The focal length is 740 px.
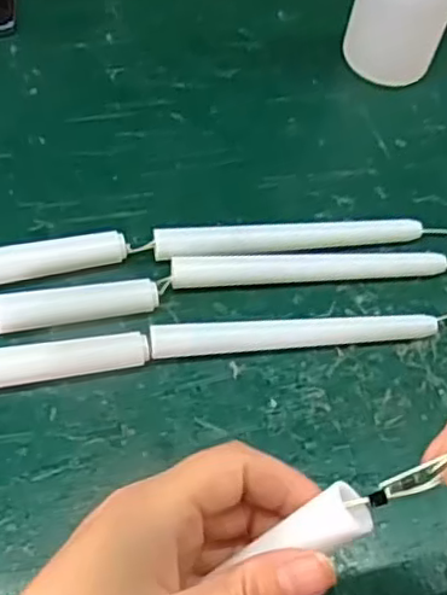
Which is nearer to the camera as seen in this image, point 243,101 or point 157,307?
point 157,307

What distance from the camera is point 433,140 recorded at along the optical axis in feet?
1.590

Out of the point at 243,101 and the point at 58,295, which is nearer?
the point at 58,295

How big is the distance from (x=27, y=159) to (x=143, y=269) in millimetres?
107

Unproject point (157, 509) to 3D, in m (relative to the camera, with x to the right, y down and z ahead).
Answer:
(-0.019, 0.063, 0.214)

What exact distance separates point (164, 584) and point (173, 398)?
6.53 inches

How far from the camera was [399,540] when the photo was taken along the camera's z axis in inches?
13.52

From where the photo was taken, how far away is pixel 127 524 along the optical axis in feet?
0.692

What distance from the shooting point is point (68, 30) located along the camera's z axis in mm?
507

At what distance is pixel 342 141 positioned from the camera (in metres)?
0.476

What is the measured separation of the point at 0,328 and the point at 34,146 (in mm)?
132

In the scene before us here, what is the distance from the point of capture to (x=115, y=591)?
0.199m

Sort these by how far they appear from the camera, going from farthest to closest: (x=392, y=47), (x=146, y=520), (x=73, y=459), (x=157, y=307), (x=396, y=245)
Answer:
(x=392, y=47)
(x=396, y=245)
(x=157, y=307)
(x=73, y=459)
(x=146, y=520)

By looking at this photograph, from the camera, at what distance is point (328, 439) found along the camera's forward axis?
0.369m

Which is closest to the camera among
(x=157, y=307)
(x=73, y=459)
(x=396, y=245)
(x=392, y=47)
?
(x=73, y=459)

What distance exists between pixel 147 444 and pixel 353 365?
0.117 meters

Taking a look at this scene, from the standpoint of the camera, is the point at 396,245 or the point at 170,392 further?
the point at 396,245

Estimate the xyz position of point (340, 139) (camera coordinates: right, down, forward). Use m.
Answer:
(0.071, -0.097, 0.477)

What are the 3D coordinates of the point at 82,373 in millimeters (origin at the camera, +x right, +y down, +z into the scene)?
(-71, 38, 369)

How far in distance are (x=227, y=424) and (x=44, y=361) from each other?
9.7 cm

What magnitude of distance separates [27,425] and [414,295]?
22.1 cm

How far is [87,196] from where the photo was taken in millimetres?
439

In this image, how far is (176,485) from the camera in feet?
0.719
